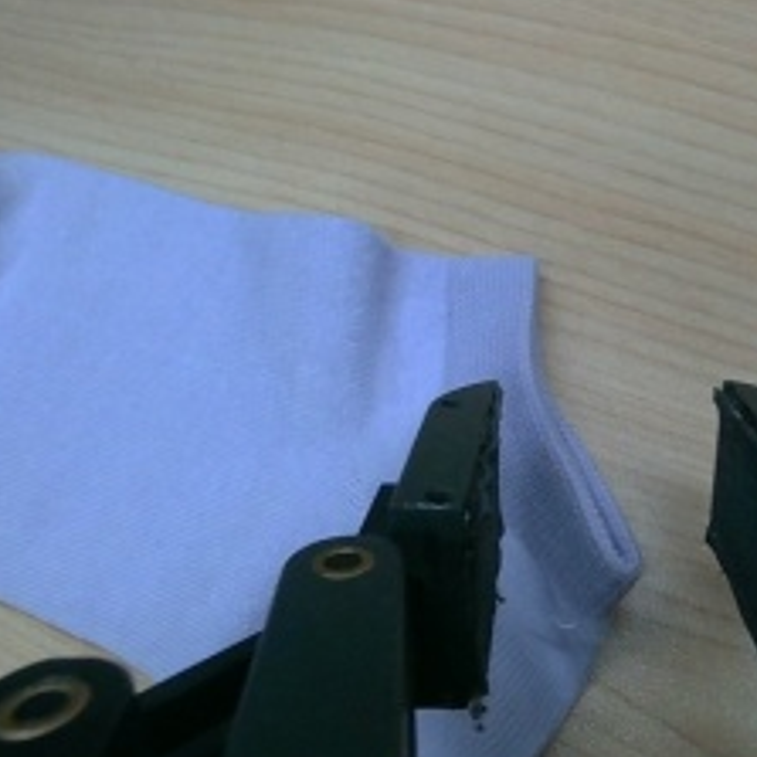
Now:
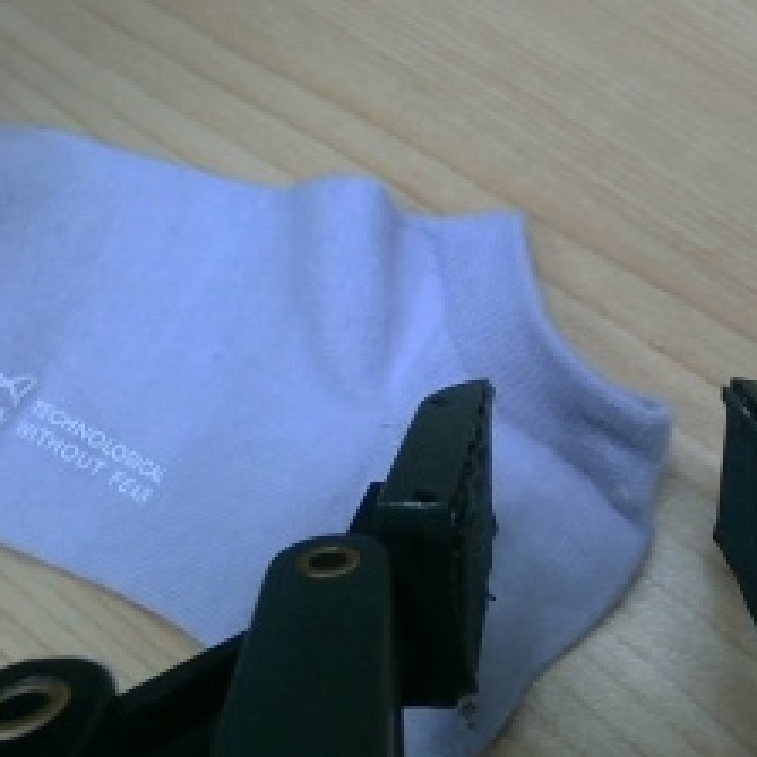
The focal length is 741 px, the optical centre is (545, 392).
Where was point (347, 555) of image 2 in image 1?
on the gripper
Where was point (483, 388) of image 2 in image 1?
on the gripper
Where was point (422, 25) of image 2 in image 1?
out of view
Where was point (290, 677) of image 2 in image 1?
on the gripper
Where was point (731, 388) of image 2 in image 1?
on the gripper
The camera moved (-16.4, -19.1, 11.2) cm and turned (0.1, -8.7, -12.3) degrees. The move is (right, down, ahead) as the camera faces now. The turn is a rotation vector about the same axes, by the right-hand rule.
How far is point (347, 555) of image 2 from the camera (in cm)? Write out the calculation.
Match in image 1: it moves with the camera, so can't triangulate
Depth by eye ≈ 7.0 cm
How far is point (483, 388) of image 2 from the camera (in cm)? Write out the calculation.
Match in image 1: it moves with the camera, so can't triangulate
Depth by eye ≈ 9.4 cm
